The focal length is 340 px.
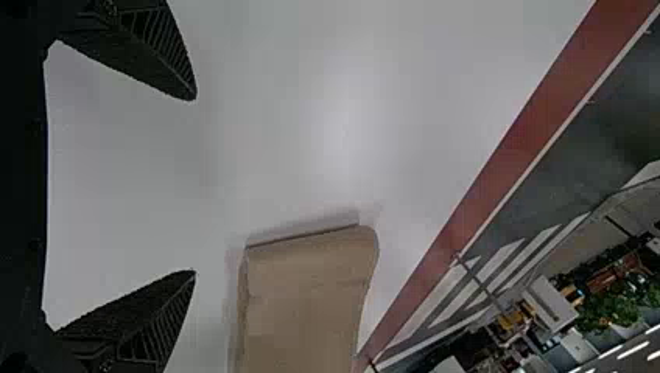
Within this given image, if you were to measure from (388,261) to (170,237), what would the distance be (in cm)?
39.4

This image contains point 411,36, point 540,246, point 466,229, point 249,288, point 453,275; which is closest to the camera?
point 411,36

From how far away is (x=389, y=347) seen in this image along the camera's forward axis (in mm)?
5154

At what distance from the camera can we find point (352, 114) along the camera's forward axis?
1.034ft

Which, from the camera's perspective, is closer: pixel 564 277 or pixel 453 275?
pixel 453 275

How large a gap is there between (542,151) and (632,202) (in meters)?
5.075

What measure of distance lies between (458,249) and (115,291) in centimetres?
359.1

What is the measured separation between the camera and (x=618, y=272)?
881.7cm

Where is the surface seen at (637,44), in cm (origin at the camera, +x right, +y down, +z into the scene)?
(210.1, -96.6, 229.0)

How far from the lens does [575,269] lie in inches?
334.97

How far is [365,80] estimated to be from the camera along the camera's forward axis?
0.965ft

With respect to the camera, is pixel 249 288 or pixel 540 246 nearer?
pixel 249 288

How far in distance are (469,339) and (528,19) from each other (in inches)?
375.41

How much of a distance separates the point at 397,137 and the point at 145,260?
11.16 inches

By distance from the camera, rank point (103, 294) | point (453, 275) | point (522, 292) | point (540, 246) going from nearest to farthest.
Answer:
1. point (103, 294)
2. point (453, 275)
3. point (540, 246)
4. point (522, 292)

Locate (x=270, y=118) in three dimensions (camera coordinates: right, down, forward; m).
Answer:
(-0.049, -0.054, 0.276)

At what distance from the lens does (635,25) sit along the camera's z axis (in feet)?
6.925

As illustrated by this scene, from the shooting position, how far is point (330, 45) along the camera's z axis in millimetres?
256

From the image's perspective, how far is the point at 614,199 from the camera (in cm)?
540.5

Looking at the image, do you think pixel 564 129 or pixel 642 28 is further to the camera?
pixel 564 129

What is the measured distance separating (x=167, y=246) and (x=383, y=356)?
19.312 feet

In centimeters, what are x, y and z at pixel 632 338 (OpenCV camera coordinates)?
(769.0, 389.8, 851.3)

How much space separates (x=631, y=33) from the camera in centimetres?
214.4
